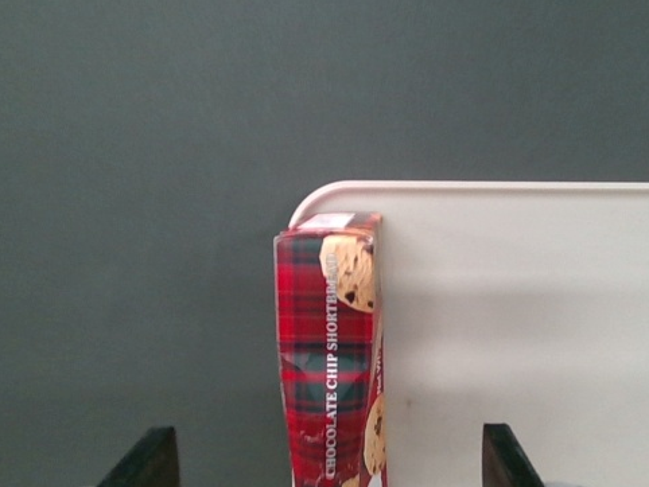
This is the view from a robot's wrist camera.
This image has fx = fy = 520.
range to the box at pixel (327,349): 17.9 centimetres.
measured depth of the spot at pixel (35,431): 29.7 centimetres.
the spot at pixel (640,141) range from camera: 25.7 centimetres.
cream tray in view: True.
